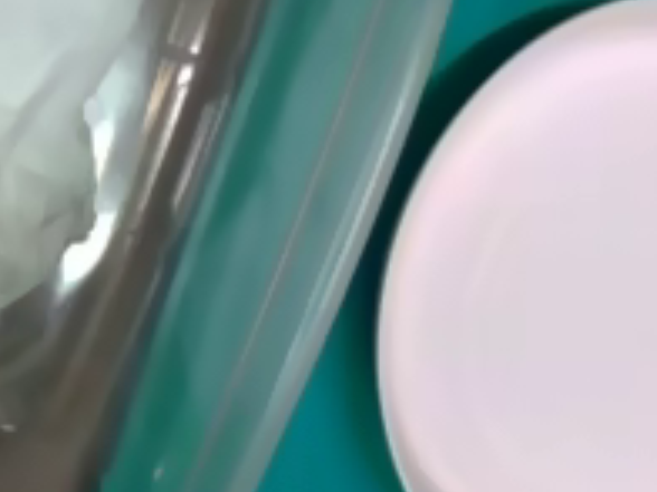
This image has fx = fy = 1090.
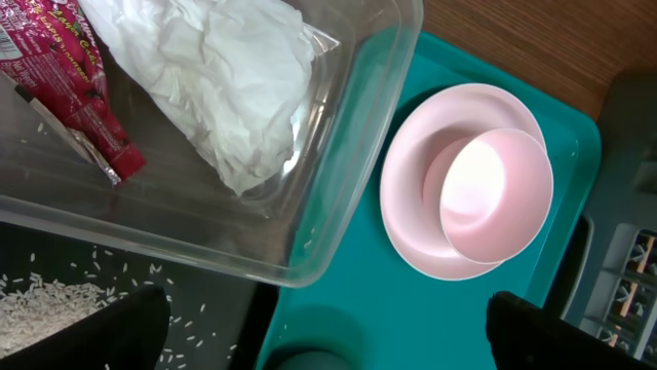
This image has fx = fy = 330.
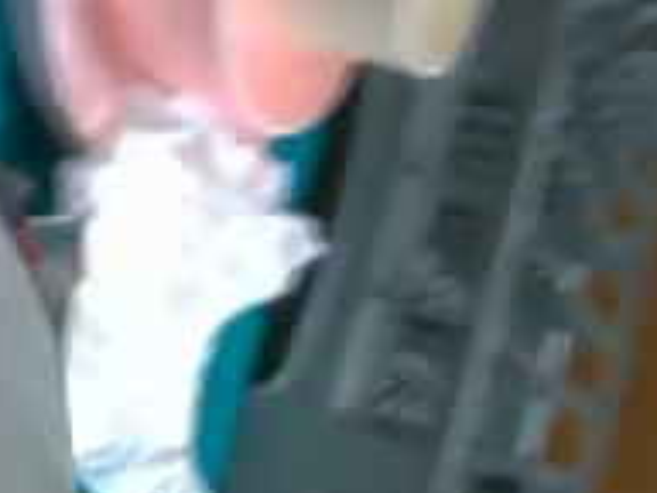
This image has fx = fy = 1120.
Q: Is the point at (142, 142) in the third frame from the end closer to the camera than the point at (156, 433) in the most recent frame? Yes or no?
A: Yes.
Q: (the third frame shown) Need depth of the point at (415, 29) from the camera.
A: 30.4 cm.
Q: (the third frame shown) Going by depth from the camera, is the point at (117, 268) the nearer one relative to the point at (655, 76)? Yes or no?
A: Yes.
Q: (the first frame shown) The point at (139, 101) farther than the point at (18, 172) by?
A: 3.9 cm.
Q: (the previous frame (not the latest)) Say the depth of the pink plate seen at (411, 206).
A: 32.1 cm.
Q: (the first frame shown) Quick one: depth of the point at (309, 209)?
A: 19.5 cm.
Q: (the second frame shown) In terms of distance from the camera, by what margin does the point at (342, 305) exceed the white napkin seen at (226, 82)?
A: 9.9 cm.
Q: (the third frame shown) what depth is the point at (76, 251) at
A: 29.0 cm.
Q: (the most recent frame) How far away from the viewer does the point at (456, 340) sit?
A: 45.5 cm.
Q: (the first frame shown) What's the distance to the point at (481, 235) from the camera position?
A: 32.0 cm.
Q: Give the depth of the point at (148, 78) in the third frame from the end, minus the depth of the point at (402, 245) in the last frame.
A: -18.9 cm.
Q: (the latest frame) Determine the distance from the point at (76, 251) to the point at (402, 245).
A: 20.1 cm.
